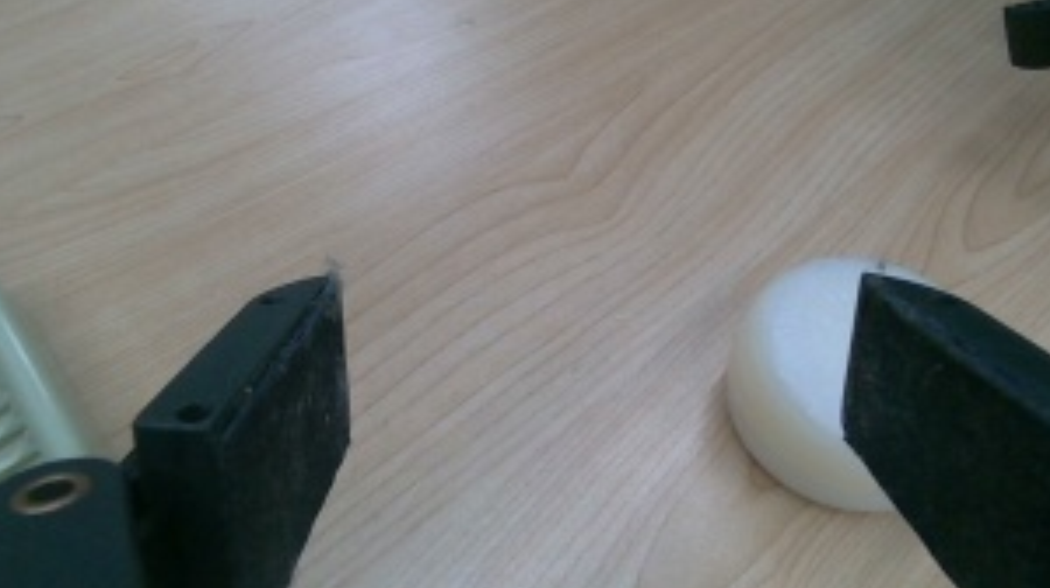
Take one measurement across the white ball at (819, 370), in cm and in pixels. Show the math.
Physical span ≈ 6.3 cm
Endpoints: (801, 491), (837, 260)
Apparent span = sqrt((837 - 801)^2 + (491 - 260)^2) = 234 px
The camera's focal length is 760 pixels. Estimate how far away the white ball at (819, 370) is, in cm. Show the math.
Distance = focal length * physical span / apparent span = 760 * 6.3 / 234 = 20.5 cm
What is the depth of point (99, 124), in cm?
28.7
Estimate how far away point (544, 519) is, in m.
0.196
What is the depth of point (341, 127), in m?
0.289
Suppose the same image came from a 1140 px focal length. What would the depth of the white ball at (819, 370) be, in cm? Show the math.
Distance = focal length * physical span / apparent span = 1140 * 6.3 / 234 = 30.7 cm
